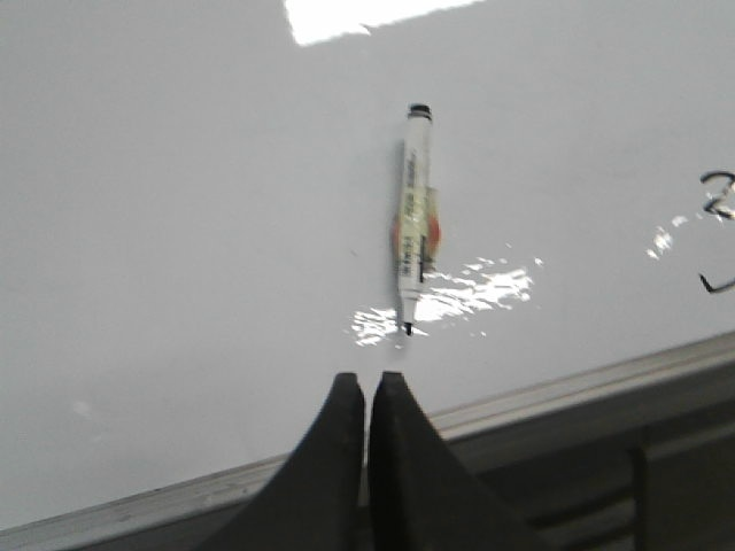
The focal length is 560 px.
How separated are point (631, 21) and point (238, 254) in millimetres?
304

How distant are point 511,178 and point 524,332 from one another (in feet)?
0.33

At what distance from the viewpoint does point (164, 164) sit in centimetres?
34.8

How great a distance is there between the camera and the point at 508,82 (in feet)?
1.24

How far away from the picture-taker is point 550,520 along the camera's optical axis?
445 millimetres

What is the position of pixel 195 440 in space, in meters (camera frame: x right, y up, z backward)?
(-0.099, -0.107, -0.326)

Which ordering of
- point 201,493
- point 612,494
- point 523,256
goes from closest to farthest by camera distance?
point 201,493 < point 523,256 < point 612,494

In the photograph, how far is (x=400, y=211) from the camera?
0.35 metres

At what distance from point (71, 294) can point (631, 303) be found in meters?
0.34

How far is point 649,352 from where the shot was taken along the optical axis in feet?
1.18

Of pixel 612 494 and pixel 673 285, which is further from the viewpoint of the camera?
pixel 612 494

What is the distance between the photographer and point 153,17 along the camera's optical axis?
36.0 centimetres

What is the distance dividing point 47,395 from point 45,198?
0.376 ft

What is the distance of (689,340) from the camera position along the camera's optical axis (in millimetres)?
364

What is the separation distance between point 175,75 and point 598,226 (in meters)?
0.29

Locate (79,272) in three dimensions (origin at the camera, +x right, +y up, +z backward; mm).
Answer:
(-169, -12, -334)

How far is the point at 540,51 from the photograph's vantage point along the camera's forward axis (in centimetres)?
38.2

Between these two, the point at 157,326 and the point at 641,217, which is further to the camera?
the point at 641,217

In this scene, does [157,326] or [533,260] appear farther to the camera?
[533,260]

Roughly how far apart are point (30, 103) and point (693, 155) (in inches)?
16.61

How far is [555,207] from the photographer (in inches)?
14.48

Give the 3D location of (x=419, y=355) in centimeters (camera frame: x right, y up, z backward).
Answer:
(3.1, -6.3, -34.5)

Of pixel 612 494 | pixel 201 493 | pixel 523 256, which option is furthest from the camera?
pixel 612 494
